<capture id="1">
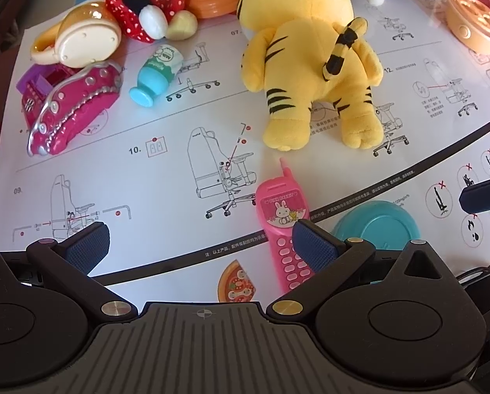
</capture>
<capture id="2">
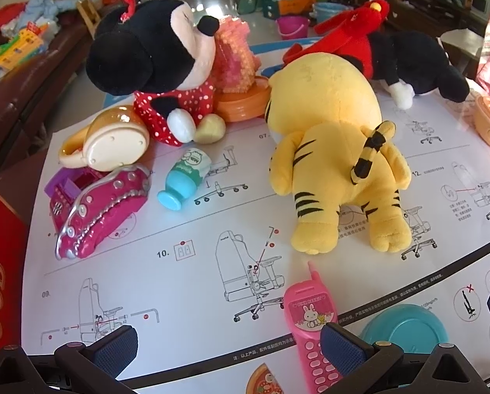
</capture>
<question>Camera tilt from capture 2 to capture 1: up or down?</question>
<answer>down</answer>
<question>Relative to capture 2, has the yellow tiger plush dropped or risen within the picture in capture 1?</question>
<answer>risen</answer>
